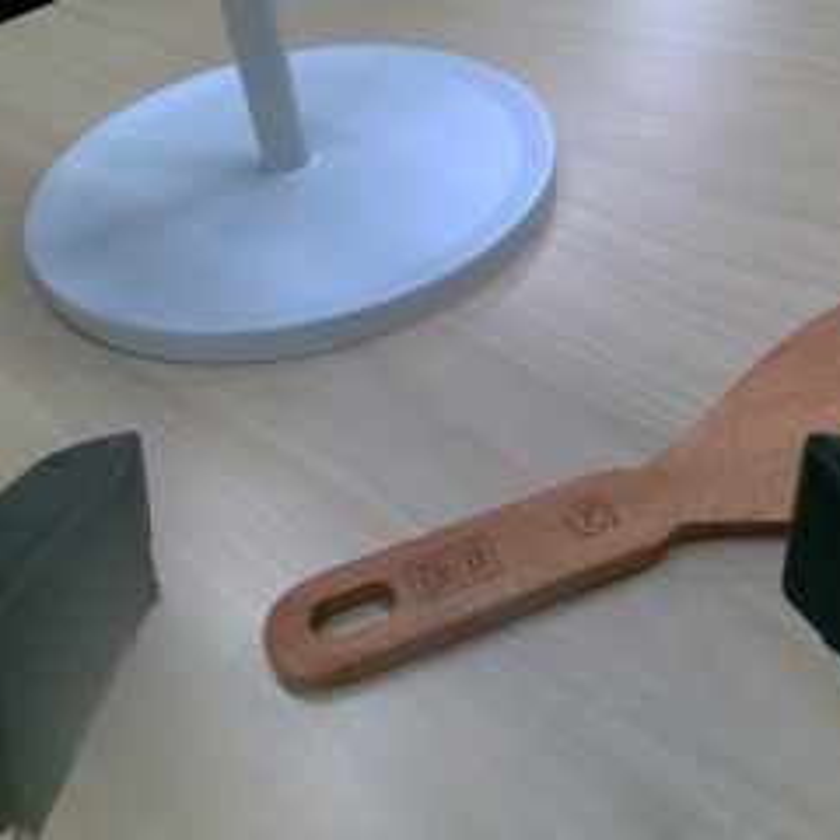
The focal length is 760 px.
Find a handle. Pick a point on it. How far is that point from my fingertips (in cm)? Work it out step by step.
Where the fingertips would meet: at (460, 476), depth ~ 11.2 cm
Handle: at (477, 572), depth ~ 16.7 cm
Forward = object depth - fingertip depth = 16.7 - 11.2 = 5.5 cm
Right of the fingertips ~ 0.8 cm
Down from the fingertips ~ 2.5 cm
Total distance = sqrt(forward**2 + right**2 + down**2) = sqrt(5.5**2 + 0.8**2 + 2.5**2) = 6.1 cm
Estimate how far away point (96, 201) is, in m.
0.29
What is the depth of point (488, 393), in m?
0.21
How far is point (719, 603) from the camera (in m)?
0.16
